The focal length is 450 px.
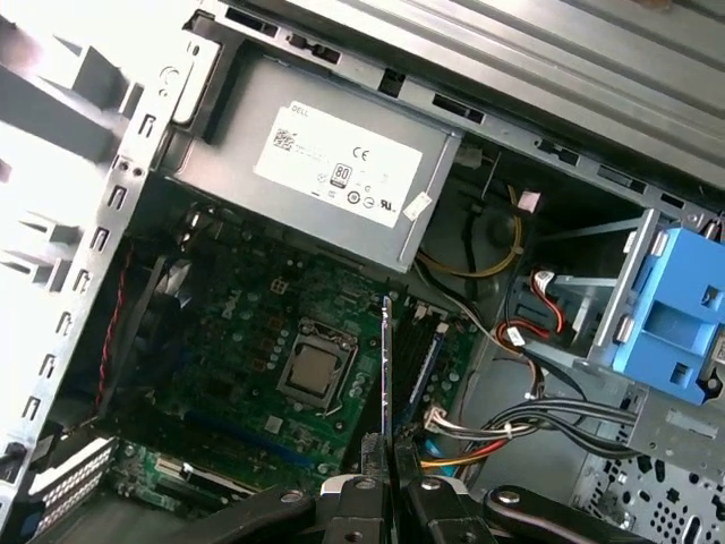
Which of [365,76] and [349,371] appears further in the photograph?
[349,371]

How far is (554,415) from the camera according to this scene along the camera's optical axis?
343 mm

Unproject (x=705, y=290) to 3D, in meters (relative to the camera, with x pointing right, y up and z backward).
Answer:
(0.175, -0.006, -0.226)

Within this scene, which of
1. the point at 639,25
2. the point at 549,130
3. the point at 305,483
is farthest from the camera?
the point at 305,483

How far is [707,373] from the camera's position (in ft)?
0.774

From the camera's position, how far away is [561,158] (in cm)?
22.7

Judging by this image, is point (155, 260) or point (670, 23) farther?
point (670, 23)

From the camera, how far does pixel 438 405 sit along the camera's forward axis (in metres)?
0.372

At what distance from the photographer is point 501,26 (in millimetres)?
222

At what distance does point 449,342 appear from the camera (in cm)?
37.8

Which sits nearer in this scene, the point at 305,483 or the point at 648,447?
the point at 648,447

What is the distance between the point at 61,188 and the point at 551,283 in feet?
1.317

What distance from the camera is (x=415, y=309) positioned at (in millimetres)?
370

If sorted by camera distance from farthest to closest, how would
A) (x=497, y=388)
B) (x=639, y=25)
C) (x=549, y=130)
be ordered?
1. (x=497, y=388)
2. (x=639, y=25)
3. (x=549, y=130)

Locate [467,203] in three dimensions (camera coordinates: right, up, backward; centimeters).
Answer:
(9.2, 6.4, -38.8)

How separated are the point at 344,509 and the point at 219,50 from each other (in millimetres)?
214

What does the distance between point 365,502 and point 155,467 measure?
12.88 inches

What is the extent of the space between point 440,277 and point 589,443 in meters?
0.164

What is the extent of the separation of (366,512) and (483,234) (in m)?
0.324

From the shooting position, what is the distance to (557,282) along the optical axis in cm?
31.7

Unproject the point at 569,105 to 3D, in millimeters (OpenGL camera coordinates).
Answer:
(102, 85, -219)

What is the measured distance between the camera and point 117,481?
37.1 cm

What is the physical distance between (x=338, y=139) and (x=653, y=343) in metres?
0.191
